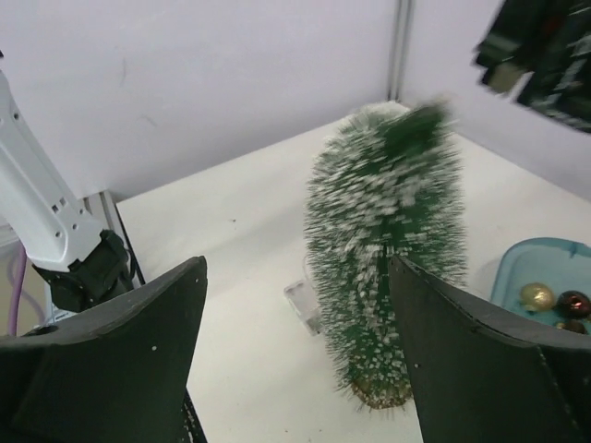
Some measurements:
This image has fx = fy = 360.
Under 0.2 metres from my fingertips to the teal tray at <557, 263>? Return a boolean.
False
